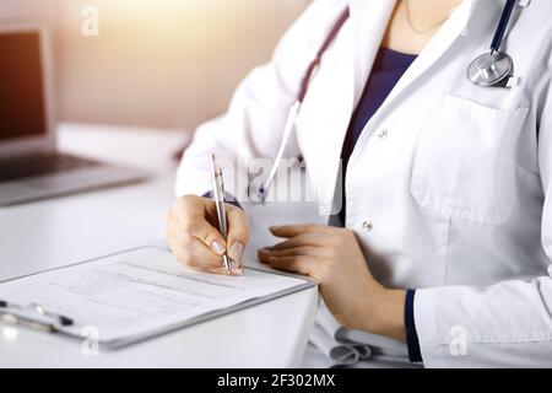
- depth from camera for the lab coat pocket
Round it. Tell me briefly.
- 1.3 meters.
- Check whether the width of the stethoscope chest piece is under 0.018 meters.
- No
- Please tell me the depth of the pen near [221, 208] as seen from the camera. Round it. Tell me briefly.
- It's roughly 1.3 meters from the lens.
